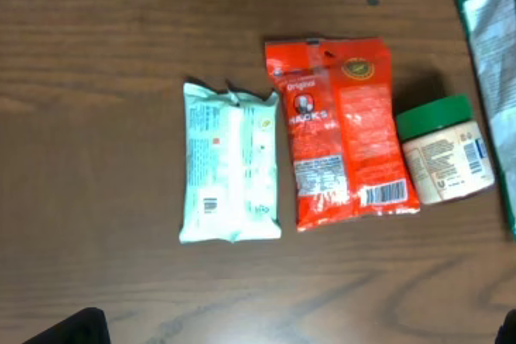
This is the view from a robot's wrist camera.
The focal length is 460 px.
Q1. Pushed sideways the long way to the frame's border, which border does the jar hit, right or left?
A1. Left

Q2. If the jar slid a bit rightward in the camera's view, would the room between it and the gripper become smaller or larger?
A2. Larger

